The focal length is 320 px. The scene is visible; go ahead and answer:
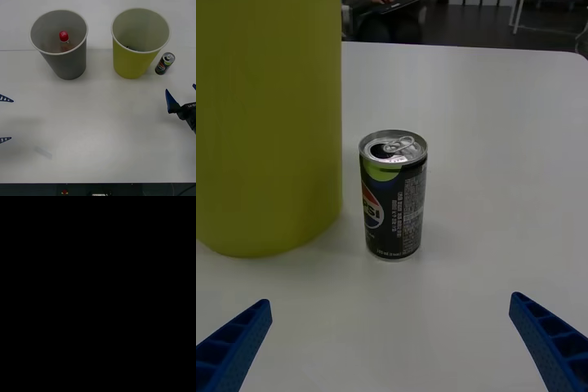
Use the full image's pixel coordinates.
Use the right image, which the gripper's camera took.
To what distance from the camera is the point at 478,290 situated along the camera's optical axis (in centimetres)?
25.8

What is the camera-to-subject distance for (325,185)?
29.2 centimetres

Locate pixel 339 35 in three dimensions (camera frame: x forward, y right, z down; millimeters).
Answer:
(248, -40, -121)

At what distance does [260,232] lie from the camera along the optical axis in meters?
0.27

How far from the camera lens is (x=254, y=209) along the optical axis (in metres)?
0.26

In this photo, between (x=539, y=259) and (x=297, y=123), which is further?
(x=539, y=259)

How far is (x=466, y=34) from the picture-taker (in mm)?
3908

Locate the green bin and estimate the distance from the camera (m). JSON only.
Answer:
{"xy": [269, 98], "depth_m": 0.209}

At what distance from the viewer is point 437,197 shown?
35.7cm

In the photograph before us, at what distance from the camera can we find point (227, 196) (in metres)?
0.24

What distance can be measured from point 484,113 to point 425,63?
0.889 ft

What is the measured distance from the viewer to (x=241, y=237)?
27.2 cm

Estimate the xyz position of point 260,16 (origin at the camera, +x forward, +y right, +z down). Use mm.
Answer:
(178, -72, -98)

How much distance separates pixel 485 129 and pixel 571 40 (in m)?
4.09

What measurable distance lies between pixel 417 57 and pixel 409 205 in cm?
61.4

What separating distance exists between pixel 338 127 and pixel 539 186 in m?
0.24

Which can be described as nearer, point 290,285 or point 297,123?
point 297,123

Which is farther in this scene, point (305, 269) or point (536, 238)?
point (536, 238)

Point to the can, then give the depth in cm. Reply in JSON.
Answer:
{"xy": [393, 194], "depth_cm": 24.0}
